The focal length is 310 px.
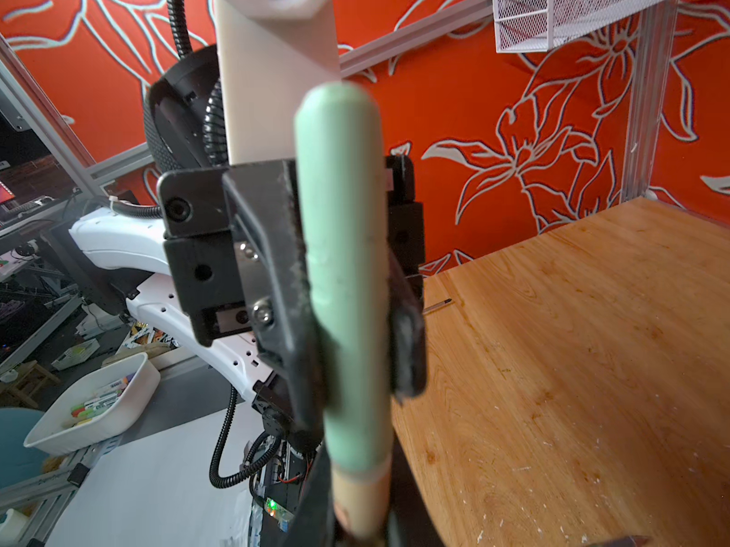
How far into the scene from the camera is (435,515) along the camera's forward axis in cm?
35.7

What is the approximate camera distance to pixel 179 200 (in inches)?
4.29

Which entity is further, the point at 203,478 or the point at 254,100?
the point at 203,478

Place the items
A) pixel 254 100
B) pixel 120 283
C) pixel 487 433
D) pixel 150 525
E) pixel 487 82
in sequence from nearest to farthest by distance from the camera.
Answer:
pixel 254 100
pixel 120 283
pixel 487 433
pixel 150 525
pixel 487 82

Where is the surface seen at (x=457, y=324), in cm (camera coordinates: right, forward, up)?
(16.8, 56.5, -8.6)

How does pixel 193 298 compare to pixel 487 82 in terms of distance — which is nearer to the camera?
pixel 193 298

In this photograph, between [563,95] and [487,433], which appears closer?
[487,433]

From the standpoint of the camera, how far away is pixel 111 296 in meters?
0.36

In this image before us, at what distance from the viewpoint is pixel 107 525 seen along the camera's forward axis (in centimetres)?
48.2

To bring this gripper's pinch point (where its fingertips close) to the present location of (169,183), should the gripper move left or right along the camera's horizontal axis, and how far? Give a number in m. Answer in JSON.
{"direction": "left", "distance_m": 0.069}

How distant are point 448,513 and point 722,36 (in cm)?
75.5

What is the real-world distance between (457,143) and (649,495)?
548 mm

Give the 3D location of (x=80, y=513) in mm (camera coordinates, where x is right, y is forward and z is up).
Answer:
(-479, 516, -375)

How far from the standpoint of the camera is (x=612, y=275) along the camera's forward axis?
53.7 cm

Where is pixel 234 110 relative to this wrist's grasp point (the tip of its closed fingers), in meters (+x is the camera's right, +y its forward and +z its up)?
(-0.047, 0.013, 0.104)

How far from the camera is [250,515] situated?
0.42 metres

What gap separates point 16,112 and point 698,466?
1.12 m

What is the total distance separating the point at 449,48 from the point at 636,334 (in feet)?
1.68

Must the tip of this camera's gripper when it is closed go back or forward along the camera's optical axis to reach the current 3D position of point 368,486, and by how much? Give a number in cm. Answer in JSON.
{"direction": "back", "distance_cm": 3.5}

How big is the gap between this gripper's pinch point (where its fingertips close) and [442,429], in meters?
0.38

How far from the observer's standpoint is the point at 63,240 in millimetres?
333

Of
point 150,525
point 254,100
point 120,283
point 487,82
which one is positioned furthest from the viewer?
point 487,82

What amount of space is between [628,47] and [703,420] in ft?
1.93

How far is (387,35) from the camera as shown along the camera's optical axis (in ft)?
1.61

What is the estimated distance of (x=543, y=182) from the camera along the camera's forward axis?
0.68 metres

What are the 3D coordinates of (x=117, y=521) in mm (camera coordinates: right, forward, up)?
(-387, 482, -362)

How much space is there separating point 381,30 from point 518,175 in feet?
1.28
